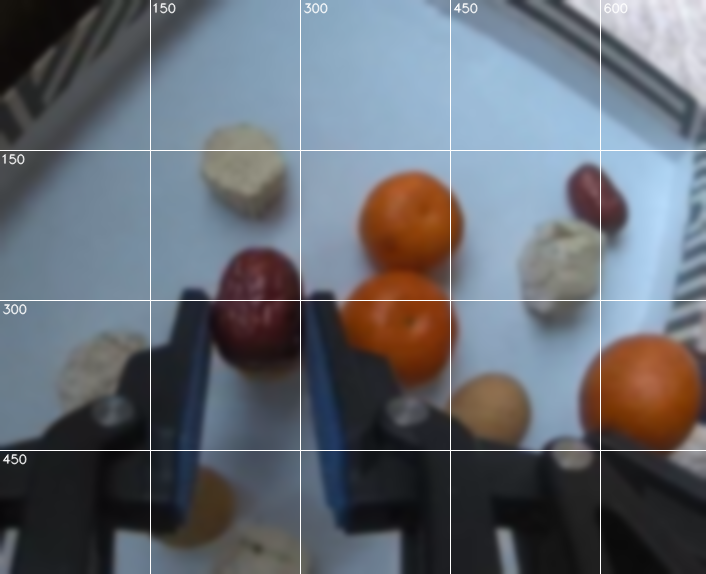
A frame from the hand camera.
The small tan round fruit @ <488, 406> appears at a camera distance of 151 millimeters.
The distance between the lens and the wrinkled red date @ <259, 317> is 116 millimeters.
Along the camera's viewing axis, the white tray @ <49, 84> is 141 millimeters out.
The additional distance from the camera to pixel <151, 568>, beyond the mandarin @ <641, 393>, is 30 millimeters.
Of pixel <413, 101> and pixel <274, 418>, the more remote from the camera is pixel <413, 101>.
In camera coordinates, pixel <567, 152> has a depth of 210 millimeters.
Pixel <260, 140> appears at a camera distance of 164 millimeters.
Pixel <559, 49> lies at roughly 207 millimeters from the camera.
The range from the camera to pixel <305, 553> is 134 millimeters.
